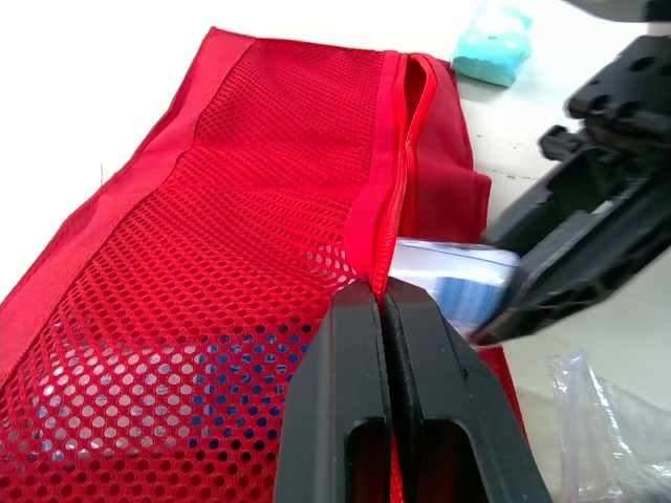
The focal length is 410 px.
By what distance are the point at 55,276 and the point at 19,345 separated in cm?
3.0

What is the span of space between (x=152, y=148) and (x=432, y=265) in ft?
0.56

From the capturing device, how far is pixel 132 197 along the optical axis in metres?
0.18

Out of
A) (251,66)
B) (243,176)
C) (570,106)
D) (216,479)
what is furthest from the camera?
(251,66)

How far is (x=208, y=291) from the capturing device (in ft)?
0.42

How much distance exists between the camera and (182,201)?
17.2 cm

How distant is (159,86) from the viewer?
0.27m

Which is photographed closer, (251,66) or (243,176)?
(243,176)

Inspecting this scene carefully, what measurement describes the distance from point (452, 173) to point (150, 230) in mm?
130

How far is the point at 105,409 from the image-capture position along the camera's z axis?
10.5cm

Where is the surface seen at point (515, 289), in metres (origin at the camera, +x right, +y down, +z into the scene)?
(0.052, 0.011, 0.121)

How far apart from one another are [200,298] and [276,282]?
2.5 centimetres

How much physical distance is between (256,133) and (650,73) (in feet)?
0.55

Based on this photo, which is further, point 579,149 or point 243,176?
point 243,176

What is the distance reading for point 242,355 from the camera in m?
0.11

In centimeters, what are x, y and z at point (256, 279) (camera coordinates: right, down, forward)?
(-2.6, 0.8, 13.0)

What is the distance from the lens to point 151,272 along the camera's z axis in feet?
0.45

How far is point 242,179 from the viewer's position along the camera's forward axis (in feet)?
0.60

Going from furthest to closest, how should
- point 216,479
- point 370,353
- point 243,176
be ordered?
point 243,176
point 216,479
point 370,353

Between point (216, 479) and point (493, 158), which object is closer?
point (216, 479)

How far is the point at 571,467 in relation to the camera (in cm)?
12.9

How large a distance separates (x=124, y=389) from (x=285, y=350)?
0.145 ft

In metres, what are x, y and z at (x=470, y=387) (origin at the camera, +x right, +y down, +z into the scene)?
(0.019, 0.020, 0.061)
